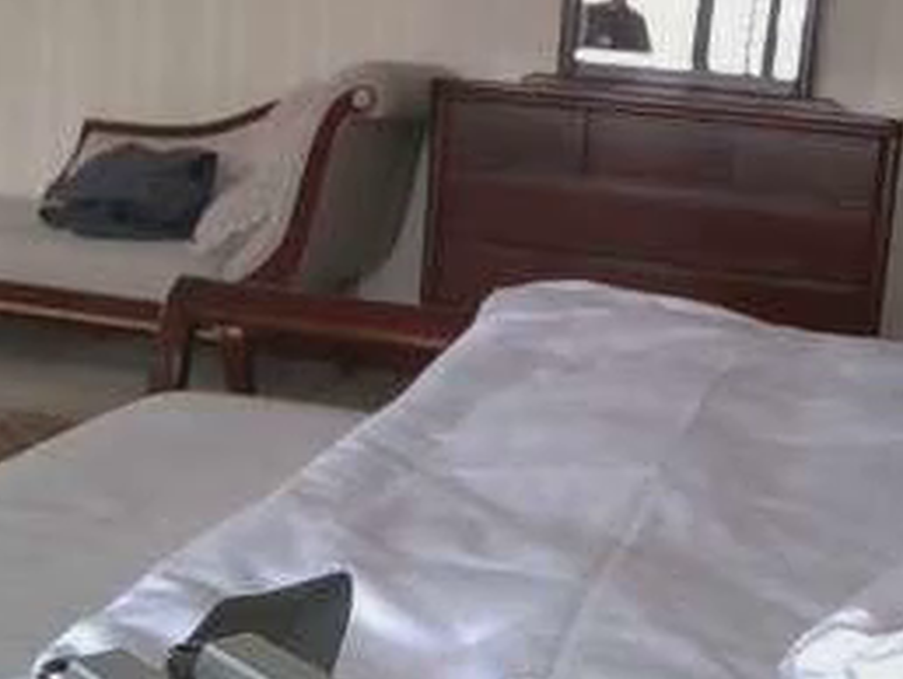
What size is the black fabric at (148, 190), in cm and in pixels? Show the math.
Actual size ≈ 42.7 cm
Edges: (47, 190), (211, 190)
Size in the image = 211 - 47 = 164 px
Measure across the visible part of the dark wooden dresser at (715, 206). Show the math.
Actual size ≈ 112.9 cm
Edges: (432, 189), (889, 218)
Size in the image = √((889 - 432)² + (218 - 189)²) = 458 px
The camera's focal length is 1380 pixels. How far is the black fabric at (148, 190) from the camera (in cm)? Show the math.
Depth = focal length · actual size / size in the image = 1380 · 42.7 / 164 = 359.3 cm
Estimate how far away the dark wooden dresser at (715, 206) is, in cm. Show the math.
Depth = focal length · actual size / size in the image = 1380 · 112.9 / 458 = 340.2 cm
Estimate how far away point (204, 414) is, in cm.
183.0
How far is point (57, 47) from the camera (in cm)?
410.9
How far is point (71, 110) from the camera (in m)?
4.129
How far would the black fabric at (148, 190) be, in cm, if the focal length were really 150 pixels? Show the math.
Depth = focal length · actual size / size in the image = 150 · 42.7 / 164 = 39.1 cm
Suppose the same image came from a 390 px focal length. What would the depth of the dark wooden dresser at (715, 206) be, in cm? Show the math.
Depth = focal length · actual size / size in the image = 390 · 112.9 / 458 = 96.1 cm
